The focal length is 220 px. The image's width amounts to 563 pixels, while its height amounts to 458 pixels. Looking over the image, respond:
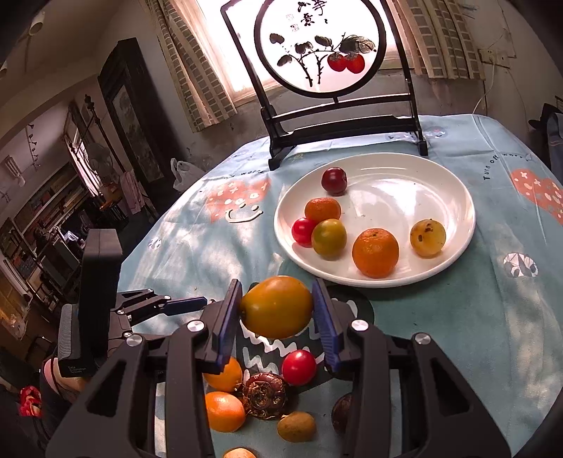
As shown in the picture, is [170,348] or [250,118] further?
[250,118]

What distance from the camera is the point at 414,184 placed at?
0.271m

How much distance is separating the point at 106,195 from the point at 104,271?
11.092 ft

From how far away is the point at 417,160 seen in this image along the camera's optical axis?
272mm

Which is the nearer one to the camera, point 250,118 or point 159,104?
point 250,118

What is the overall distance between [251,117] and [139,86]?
93.8cm

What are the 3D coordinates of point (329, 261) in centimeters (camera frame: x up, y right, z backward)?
(-3.4, 5.4, -22.7)

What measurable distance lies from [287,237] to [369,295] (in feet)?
0.387

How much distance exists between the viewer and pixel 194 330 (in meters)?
0.073

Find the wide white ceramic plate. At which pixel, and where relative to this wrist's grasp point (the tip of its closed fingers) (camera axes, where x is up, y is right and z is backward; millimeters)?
(454, 243), offset (23, 170, -30)

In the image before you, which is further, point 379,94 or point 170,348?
point 379,94

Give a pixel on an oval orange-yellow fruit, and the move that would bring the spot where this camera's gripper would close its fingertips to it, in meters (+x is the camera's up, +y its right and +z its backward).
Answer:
(277, 307), offset (-0.003, -0.002, 0.025)

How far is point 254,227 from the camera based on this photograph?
339 millimetres

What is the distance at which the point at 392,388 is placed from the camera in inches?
4.48

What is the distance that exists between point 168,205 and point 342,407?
75.73 inches

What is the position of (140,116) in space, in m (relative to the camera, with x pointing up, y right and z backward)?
(0.818, -0.996, -1.170)

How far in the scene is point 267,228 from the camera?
323 millimetres

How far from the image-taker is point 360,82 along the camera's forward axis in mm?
341

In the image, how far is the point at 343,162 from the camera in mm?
341
